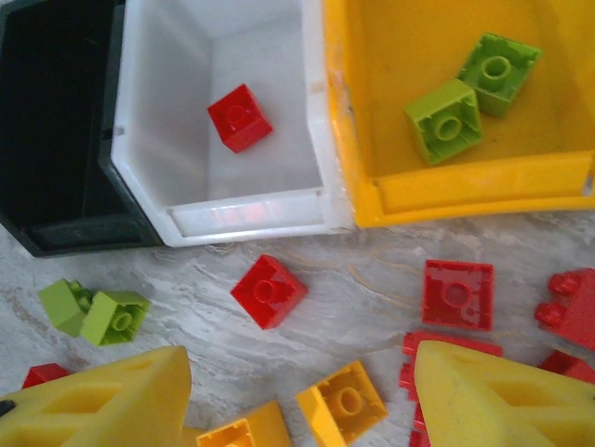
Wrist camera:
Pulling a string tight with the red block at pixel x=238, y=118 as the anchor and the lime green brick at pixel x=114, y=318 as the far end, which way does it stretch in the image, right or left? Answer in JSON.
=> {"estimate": "left"}
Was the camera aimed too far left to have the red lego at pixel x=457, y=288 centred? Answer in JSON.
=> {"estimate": "yes"}
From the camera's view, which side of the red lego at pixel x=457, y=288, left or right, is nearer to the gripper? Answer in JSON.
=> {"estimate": "left"}
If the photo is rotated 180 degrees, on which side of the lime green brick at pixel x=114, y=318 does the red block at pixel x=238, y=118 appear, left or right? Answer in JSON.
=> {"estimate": "left"}
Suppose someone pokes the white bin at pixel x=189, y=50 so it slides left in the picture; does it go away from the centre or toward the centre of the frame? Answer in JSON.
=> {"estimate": "away from the centre"}
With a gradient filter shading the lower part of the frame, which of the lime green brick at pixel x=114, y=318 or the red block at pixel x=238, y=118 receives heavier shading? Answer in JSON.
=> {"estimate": "the lime green brick"}
